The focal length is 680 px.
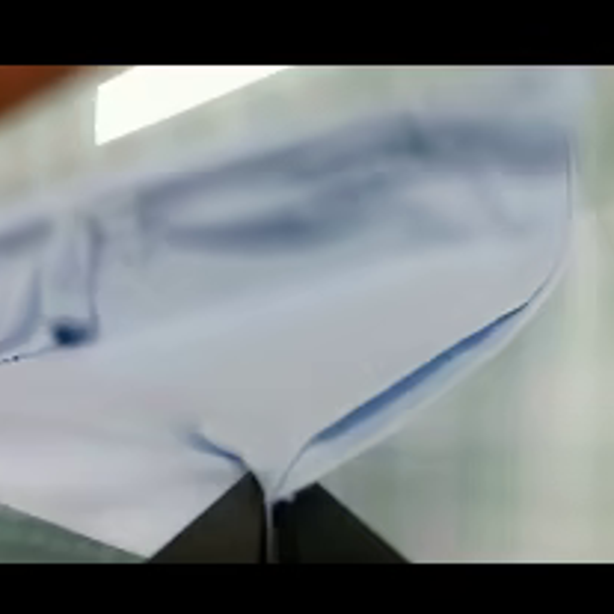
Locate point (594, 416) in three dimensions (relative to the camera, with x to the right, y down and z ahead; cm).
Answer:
(15.3, 5.9, 36.9)

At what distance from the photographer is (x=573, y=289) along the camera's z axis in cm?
37.4

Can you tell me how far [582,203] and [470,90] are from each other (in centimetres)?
8.9

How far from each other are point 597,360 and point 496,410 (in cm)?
6.1

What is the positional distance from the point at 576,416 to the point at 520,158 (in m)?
0.143

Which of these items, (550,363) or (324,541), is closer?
(324,541)

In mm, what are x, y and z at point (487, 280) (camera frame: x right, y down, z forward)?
(102, -15, 392)

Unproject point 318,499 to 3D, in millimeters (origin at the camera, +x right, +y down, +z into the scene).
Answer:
(3, 47, 162)

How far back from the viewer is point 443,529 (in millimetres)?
410

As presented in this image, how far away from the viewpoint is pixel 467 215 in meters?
0.395

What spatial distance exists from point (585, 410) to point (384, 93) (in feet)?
0.710

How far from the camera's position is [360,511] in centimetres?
43.5

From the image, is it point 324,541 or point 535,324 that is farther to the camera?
point 535,324

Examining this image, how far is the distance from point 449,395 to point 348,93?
0.196 metres

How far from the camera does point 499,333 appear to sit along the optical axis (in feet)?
1.299

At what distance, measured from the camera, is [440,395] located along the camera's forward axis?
16.28 inches

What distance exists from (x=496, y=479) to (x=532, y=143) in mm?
188

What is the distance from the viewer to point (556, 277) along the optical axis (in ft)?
1.244

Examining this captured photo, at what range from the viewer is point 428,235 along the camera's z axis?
1.316 ft

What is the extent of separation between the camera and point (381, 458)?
0.431m
